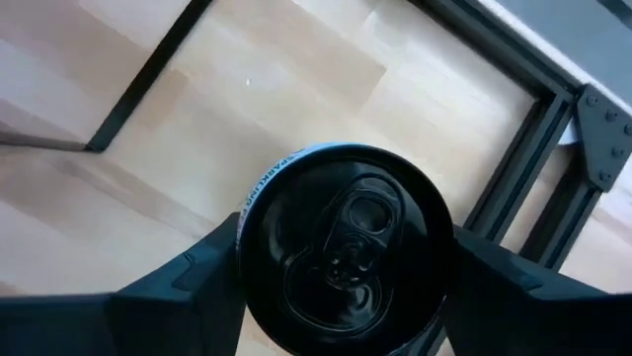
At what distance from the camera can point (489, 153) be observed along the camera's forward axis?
0.839 ft

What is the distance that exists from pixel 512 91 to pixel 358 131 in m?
0.132

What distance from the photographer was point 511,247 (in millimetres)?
249

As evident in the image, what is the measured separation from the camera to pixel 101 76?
0.218 meters

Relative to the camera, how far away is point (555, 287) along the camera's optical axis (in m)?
0.060

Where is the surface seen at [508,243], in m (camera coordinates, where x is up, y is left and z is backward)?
(-0.050, -0.151, -0.248)

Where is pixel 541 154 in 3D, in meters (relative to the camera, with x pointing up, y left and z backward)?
(0.018, -0.174, -0.243)

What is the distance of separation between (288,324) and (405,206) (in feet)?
0.148

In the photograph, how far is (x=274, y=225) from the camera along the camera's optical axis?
87 mm

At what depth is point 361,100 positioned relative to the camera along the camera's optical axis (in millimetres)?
242

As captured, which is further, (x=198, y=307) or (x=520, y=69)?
(x=520, y=69)

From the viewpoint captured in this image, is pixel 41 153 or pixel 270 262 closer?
pixel 270 262

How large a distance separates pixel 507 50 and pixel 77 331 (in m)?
0.289

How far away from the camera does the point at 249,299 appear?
85mm

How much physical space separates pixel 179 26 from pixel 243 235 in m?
0.202

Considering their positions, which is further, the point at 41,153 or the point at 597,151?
the point at 597,151

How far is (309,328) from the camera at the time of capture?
8.7 centimetres

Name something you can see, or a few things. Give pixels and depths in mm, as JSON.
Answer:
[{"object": "shelf leg", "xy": [139, 90], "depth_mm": 222}, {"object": "black-topped can", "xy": [346, 248], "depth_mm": 87}]
